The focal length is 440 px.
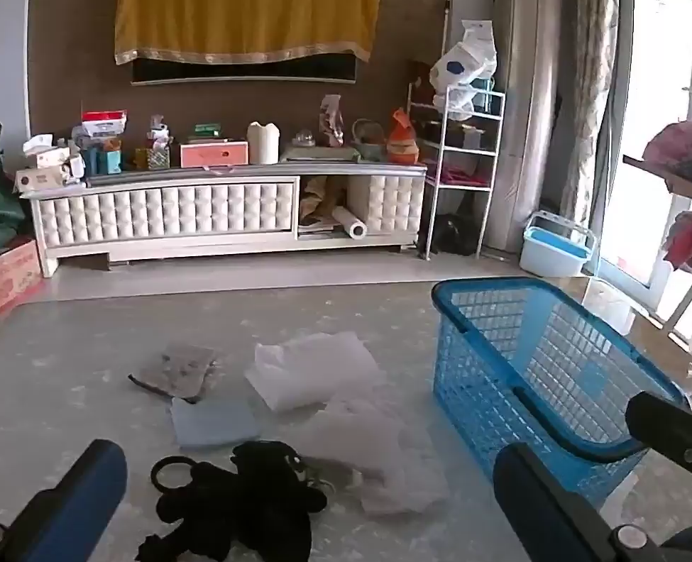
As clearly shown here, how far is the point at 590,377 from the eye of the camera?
386 millimetres

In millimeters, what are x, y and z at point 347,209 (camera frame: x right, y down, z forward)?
(9, -337, 2043)

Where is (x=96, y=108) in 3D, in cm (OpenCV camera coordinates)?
(-106.1, -78.3, 157.1)

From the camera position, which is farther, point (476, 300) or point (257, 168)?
point (257, 168)

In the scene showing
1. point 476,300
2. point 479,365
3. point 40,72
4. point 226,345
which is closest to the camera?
point 479,365

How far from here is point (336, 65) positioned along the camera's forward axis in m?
1.775

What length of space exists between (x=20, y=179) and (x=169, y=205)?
61.4cm

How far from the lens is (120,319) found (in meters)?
0.548

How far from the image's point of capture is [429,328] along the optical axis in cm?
60.7

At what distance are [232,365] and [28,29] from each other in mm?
1940

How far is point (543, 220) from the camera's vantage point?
201.3cm

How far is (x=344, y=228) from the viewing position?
187.6 cm

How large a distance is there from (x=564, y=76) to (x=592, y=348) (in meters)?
1.998

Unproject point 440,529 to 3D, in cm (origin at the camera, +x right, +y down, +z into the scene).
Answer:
(8.2, 20.0, 31.0)

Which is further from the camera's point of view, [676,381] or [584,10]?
[584,10]

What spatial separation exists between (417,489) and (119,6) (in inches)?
75.99

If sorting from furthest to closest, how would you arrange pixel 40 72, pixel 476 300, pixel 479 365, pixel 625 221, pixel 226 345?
pixel 625 221, pixel 40 72, pixel 226 345, pixel 476 300, pixel 479 365

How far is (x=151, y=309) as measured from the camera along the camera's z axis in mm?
582

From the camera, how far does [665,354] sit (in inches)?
23.32

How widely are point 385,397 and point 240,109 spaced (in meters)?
1.643

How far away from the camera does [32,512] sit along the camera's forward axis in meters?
0.060

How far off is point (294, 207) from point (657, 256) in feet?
5.555
